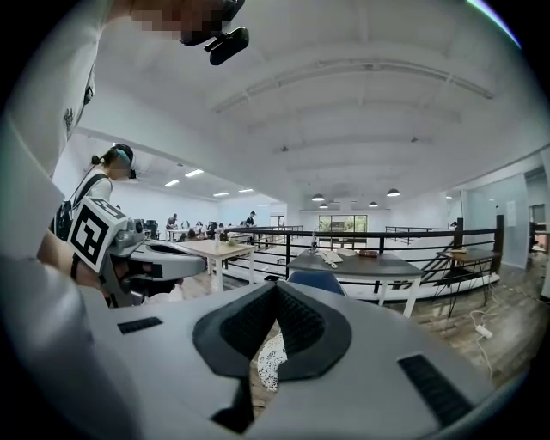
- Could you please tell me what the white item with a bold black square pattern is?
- A fiducial marker
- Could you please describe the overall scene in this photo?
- This is a fisheye view of a large, bright indoor space with white walls and a high white ceiling. Tables stand near a dark railing, and several people can be seen on the left side and further back. A grey gripper with black jaws fills the bottom of the picture.
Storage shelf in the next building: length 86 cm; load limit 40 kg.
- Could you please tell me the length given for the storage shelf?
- 86 cm
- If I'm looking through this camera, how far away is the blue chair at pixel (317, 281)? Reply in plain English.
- I'd say 2.6 feet.
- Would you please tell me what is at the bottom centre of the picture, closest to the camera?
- It is a grey gripper with black, ridged jaws.
